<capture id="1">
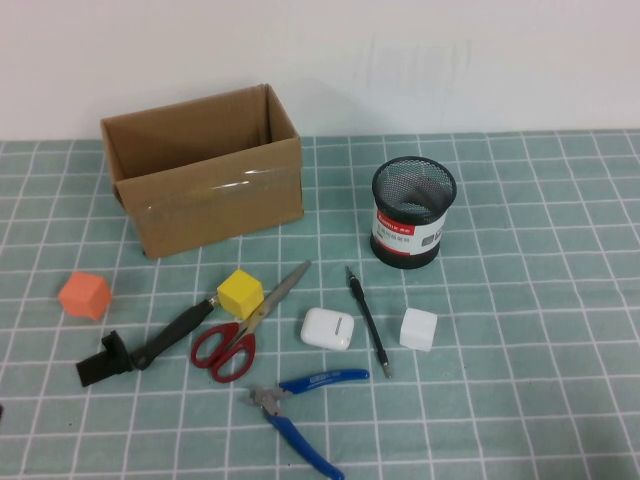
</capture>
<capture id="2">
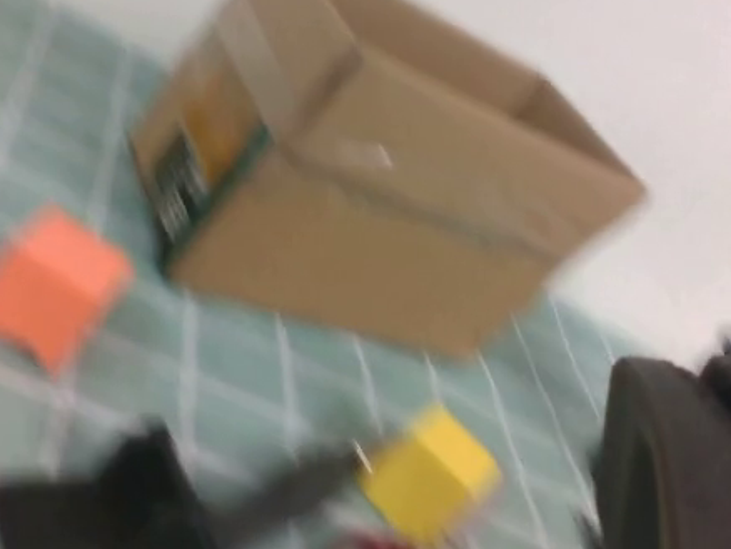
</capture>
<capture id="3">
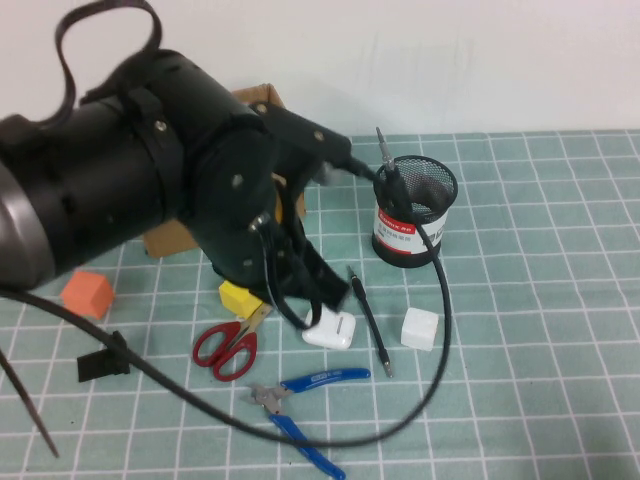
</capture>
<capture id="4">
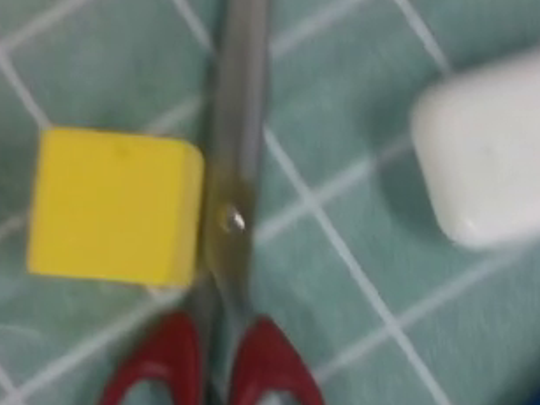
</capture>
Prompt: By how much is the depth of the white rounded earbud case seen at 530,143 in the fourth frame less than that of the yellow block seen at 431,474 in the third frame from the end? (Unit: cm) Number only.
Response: 14.0

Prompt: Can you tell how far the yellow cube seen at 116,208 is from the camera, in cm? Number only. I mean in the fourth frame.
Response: 24.8

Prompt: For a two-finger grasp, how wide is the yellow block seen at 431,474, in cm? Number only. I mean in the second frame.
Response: 4.9

